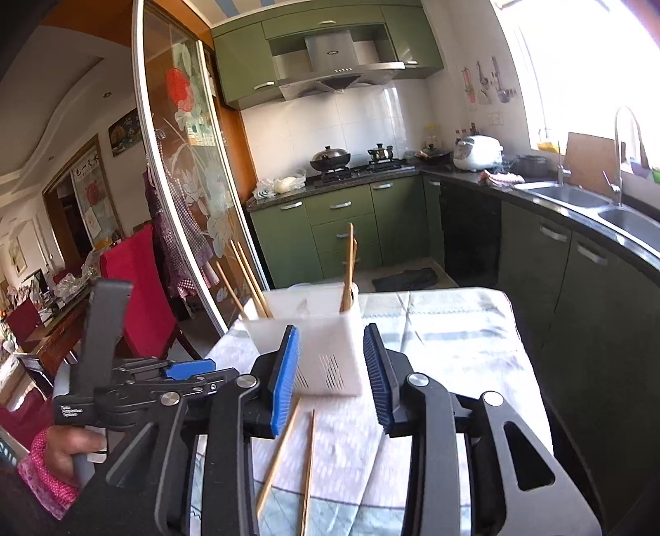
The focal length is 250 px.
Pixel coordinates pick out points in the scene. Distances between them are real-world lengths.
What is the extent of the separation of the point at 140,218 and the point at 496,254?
3111mm

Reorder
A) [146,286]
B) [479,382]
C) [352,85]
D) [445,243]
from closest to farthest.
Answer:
[479,382], [146,286], [445,243], [352,85]

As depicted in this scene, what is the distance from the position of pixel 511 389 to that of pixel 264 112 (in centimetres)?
236.9

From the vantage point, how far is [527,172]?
3.157 feet

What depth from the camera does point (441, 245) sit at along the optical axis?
164.9 cm

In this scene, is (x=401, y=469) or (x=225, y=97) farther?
(x=225, y=97)

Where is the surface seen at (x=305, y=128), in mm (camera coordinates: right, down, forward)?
(-199, -1236, 1938)

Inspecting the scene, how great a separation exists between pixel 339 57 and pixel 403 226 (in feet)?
4.723

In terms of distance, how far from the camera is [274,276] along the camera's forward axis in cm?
195.8

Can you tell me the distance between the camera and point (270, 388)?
0.255 feet

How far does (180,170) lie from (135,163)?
6.023ft

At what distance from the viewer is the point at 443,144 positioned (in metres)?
1.865

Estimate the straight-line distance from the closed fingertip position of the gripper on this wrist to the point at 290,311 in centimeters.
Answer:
21.0

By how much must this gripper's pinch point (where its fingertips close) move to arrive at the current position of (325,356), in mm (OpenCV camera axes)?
(-5, 64, 164)

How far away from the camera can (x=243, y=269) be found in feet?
1.045

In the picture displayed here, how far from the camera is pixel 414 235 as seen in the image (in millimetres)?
1843

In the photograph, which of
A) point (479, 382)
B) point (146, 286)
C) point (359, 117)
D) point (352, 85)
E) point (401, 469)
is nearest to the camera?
point (401, 469)

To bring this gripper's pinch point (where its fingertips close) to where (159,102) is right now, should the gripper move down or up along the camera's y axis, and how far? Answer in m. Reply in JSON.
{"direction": "up", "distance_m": 0.766}

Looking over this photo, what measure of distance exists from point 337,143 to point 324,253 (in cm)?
98.5

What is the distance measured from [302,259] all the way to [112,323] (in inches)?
70.38

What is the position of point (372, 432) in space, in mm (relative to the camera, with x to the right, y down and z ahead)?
(56, 203, 273)

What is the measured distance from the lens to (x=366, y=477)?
8.60 inches

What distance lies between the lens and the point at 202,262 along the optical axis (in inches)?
40.68

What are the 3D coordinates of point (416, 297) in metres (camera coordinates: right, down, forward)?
(0.181, 0.052, 0.501)

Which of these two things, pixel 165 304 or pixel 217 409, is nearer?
pixel 217 409

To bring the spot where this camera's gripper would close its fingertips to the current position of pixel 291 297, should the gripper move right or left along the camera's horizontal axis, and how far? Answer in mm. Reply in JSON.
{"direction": "left", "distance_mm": 49}

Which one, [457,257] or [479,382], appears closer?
[479,382]
